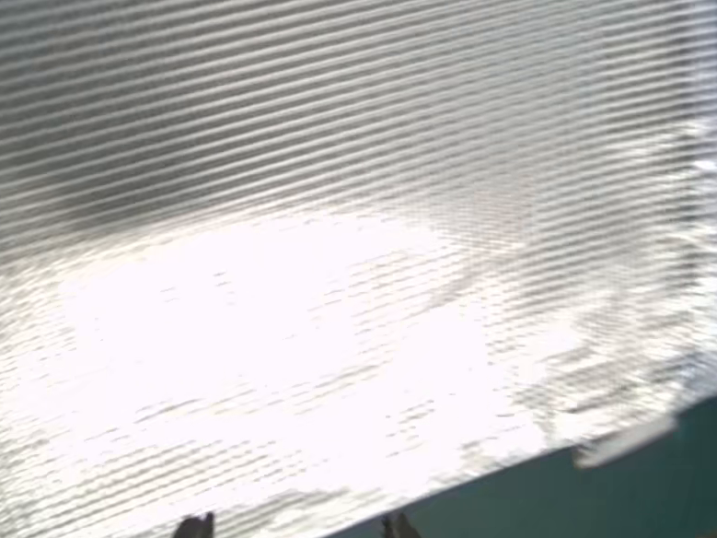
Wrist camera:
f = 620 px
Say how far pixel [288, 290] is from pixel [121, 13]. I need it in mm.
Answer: 71 millimetres
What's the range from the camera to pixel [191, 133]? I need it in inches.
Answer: 5.2 inches
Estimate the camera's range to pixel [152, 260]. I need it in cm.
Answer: 13.9 centimetres
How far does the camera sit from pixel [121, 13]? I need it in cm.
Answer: 11.8 centimetres
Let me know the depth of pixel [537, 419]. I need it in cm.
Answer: 20.0 centimetres
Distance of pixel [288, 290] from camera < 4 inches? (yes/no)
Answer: no
